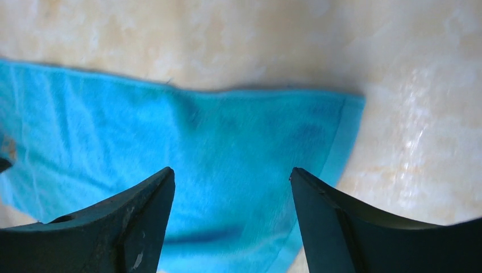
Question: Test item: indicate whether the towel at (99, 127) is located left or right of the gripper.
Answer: left

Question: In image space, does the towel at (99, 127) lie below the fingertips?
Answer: no

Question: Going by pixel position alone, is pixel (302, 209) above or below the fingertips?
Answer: below

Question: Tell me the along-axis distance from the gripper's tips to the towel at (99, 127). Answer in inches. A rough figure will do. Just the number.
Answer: 4

